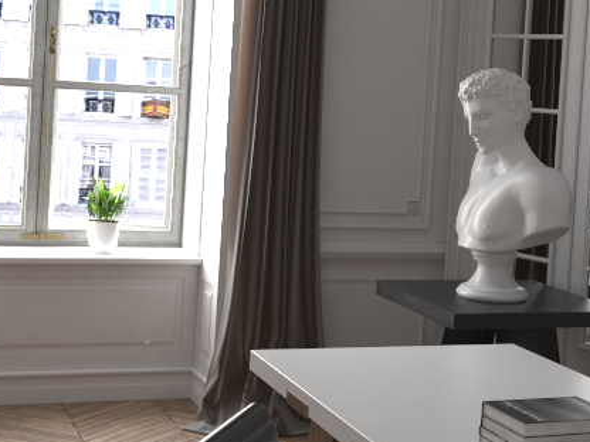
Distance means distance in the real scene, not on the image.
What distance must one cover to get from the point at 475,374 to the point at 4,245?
3185 millimetres

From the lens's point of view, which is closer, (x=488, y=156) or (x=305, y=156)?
(x=488, y=156)

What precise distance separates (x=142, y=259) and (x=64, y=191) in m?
3.24

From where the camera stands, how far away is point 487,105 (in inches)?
191

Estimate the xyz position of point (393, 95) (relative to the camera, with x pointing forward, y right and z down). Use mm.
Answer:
(6002, 475, -605)

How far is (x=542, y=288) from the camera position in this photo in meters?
5.34

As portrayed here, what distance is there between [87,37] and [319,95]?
12.2 ft

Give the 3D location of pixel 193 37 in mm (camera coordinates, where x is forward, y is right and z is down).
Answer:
(6326, -512, -929)

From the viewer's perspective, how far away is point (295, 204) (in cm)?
573

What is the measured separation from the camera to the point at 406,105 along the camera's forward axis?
237 inches

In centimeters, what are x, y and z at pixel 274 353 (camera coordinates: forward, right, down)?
(380, -6, 39)

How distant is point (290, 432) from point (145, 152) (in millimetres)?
3979

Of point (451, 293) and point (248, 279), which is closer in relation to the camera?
point (451, 293)

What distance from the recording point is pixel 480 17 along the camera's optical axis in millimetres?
5883

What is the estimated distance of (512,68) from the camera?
5714 mm

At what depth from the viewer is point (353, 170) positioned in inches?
235

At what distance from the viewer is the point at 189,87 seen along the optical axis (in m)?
6.36

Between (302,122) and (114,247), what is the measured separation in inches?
44.5

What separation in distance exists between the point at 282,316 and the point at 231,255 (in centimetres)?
36

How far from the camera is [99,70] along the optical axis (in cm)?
905

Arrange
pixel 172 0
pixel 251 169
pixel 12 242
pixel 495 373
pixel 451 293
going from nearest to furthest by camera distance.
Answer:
1. pixel 495 373
2. pixel 451 293
3. pixel 251 169
4. pixel 12 242
5. pixel 172 0

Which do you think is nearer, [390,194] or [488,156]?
[488,156]

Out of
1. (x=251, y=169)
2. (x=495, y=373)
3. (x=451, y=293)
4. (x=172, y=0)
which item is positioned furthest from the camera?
(x=172, y=0)
